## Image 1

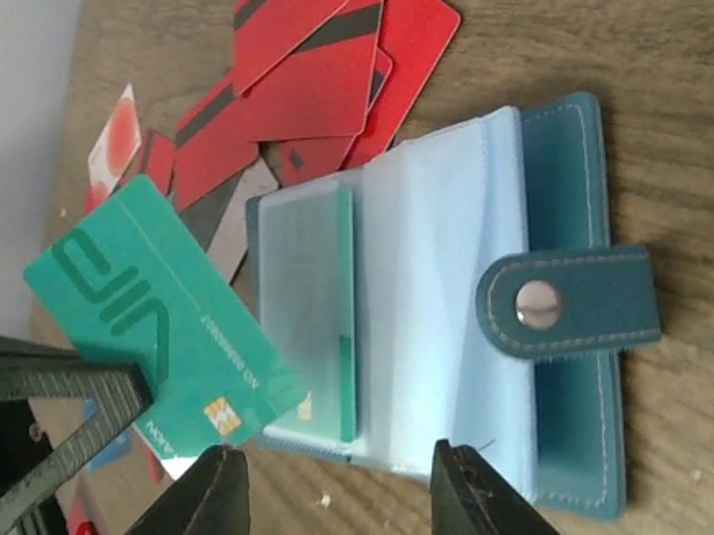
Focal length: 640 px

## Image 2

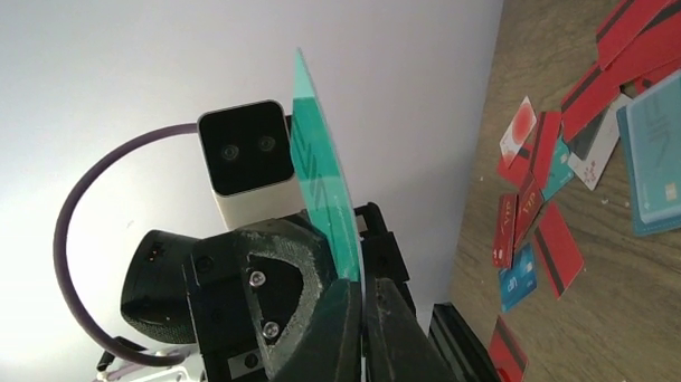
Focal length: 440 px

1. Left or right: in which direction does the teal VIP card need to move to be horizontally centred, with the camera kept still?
Left.
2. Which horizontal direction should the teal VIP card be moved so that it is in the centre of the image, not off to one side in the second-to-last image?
Right.
